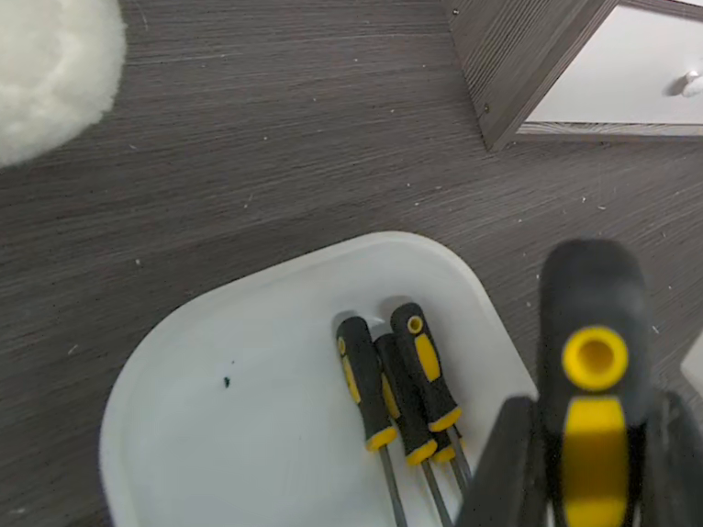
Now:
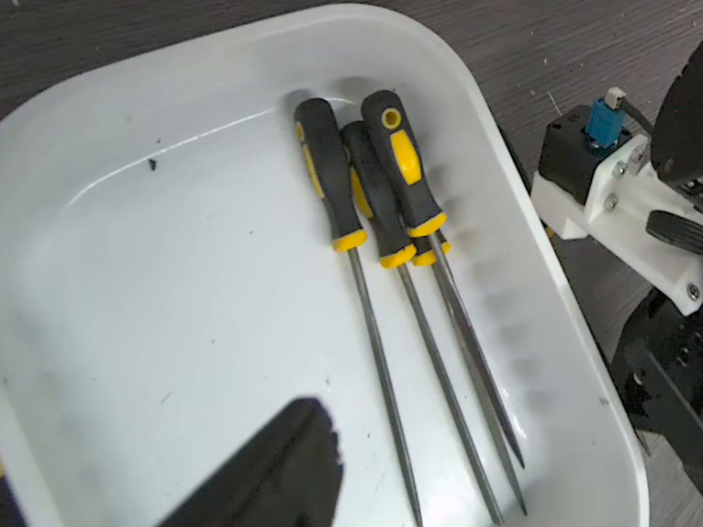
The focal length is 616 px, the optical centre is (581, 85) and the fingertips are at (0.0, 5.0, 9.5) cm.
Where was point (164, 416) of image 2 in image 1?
out of view
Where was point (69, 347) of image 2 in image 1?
out of view
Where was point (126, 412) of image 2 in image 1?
out of view
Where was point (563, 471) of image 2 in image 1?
out of view
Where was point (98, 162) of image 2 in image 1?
[185, 381]
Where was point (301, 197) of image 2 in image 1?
[342, 403]
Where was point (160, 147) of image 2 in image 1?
[233, 366]
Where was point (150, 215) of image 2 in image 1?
[224, 425]
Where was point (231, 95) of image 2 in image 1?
[290, 318]
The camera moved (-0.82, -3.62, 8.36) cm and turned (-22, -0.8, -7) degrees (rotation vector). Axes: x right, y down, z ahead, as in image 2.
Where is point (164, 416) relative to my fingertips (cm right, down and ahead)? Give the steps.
In image 1: out of view, so can't triangulate
Depth by eye ≈ 21.1 cm
Right of the camera ≈ -14.4 cm
Down from the camera ≈ 10.7 cm
From the fingertips = (right, down, depth) - fingertips = (-14.4, 10.7, 21.1) - (0.0, 5.0, 9.5) = (-14.4, 5.7, 11.6) cm
Between the fingers? no
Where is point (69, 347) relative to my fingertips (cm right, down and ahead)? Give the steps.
In image 1: out of view, so can't triangulate
Depth by eye ≈ 19.9 cm
Right of the camera ≈ -16.6 cm
Down from the camera ≈ 8.0 cm
From the fingertips = (right, down, depth) - fingertips = (-16.6, 8.0, 19.9) - (0.0, 5.0, 9.5) = (-16.6, 3.0, 10.4) cm
Between the fingers? no
